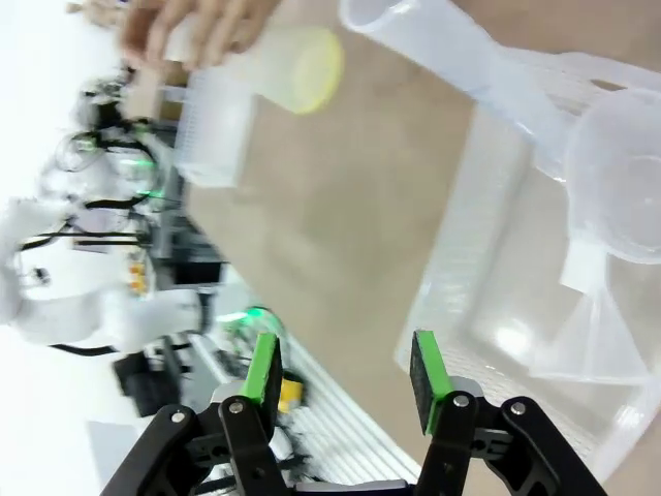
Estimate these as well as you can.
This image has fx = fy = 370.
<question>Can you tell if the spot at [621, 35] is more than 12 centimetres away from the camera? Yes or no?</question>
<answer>yes</answer>
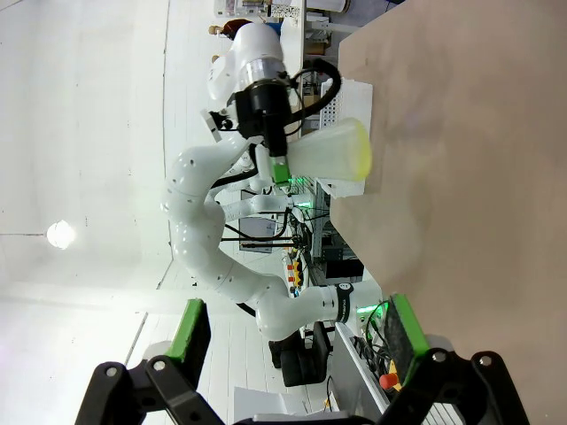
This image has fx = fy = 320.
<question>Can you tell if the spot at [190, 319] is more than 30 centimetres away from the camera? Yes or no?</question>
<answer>no</answer>
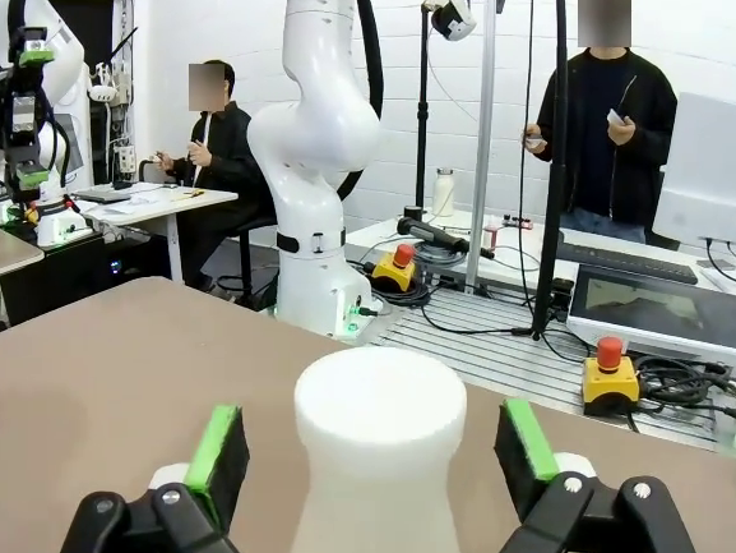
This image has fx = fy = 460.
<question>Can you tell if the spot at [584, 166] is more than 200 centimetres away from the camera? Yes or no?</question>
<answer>no</answer>
